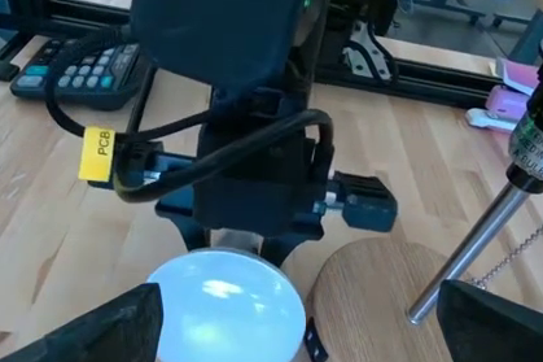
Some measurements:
1. in the frame, does the lightbulb at column 226, row 334 sit left or right of the round wooden disc at column 394, row 334?
left
2. In the camera frame, which vertical direction should the end effector take to move toward the round wooden disc at column 394, row 334: up or down?
down
3. Which vertical direction in the image takes the gripper toward the lightbulb at column 226, row 334, down or up?
down
